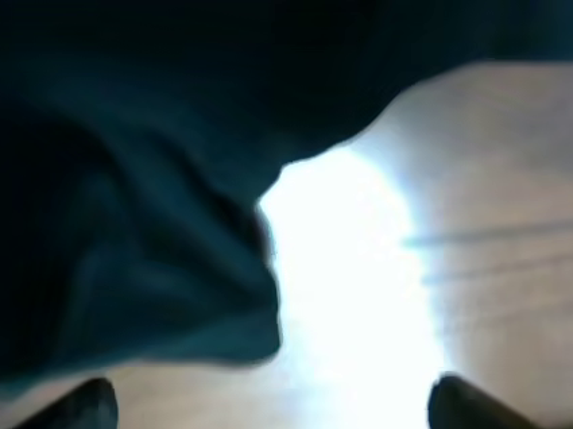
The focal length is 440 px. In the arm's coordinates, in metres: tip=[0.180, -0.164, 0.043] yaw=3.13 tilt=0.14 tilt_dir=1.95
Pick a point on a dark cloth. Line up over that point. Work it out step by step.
Dark cloth: pixel (74, 130)
Spot straight below the gripper: (262, 259)
Gap right in the image ≈ -0.048 m
Gap up in the image ≈ 0.042 m
Image right, in the arm's axes = (cos(yaw), sin(yaw)) = (cos(3.13), sin(3.13)) = (-1.000, 0.012)
Image up, in the arm's axes = (-sin(yaw), cos(yaw)) = (-0.012, -1.000)
Move = gap right × image right + gap up × image up = -0.048 × (-1.000, 0.012) + 0.042 × (-0.012, -1.000) = (0.047, -0.043) m
Goal = tip + move = (0.180, -0.164) + (0.047, -0.043) = (0.227, -0.207) m
Distance to move = √(0.047² + (-0.043)²) = 0.064 m
Lined up before the move (within 0.02 m)? 0.064 ≥ 0.02, so no
